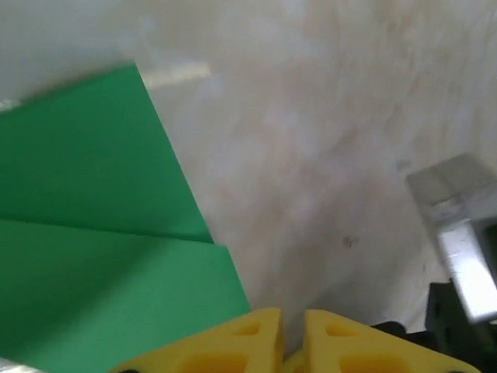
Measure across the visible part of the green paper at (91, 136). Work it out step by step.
True size: about 3.9 cm
Endpoints: (81, 226), (98, 75)
Size in pixels = sqrt((98 - 81)^2 + (226 - 75)^2) = 152 px
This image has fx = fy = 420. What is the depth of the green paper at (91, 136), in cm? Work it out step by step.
Depth = focal length * true size / size in pixels = 420 * 3.9 / 152 = 10.8 cm
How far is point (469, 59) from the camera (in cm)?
25.6
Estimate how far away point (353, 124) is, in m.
0.182
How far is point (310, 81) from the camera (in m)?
0.161
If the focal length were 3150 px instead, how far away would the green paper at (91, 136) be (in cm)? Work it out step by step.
Depth = focal length * true size / size in pixels = 3150 * 3.9 / 152 = 80.8 cm
